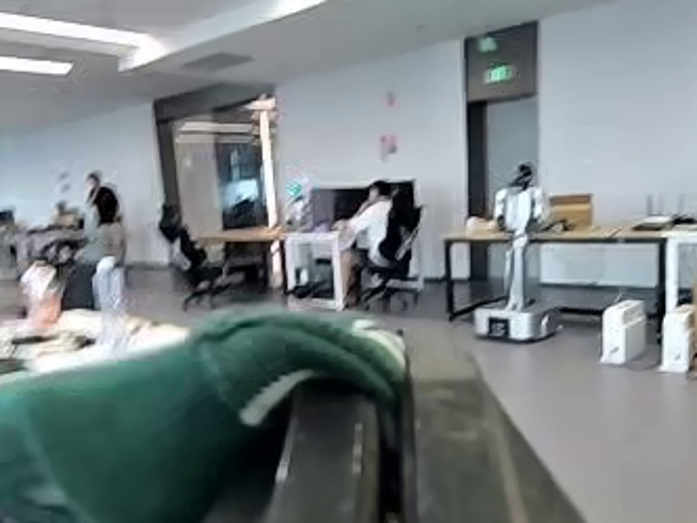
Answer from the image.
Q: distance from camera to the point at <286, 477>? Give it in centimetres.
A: 6.4 centimetres.
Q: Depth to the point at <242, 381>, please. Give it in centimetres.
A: 7.3 centimetres.
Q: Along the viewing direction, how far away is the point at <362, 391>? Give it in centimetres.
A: 7.4 centimetres.
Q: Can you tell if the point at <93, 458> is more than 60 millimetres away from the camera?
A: Yes.
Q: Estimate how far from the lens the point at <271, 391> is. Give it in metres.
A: 0.073 metres.
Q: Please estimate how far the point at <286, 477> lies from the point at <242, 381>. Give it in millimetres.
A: 13 millimetres.
